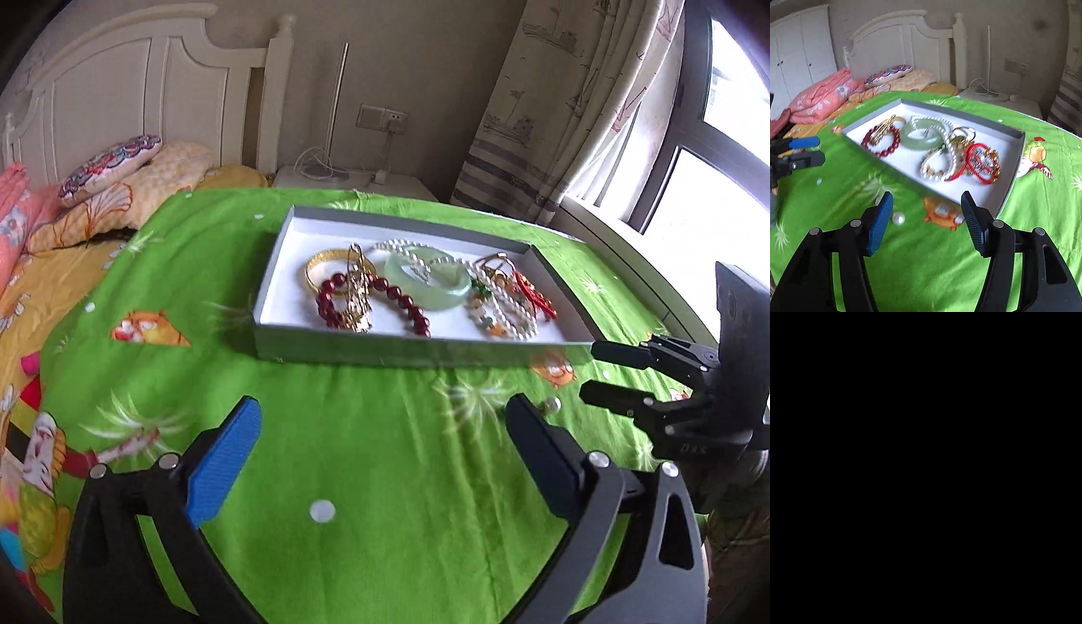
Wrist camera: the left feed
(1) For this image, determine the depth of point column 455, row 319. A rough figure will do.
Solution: I'd estimate 0.24m.
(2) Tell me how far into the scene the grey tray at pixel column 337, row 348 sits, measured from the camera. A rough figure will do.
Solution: The depth is 0.17m.
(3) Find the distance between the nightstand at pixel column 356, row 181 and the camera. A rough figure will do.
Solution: The nightstand at pixel column 356, row 181 sits about 0.88m away.
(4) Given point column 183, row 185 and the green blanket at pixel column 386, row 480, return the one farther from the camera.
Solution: Point column 183, row 185 lies farther out.
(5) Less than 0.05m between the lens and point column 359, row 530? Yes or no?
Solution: No
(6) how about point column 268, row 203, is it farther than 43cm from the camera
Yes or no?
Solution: No
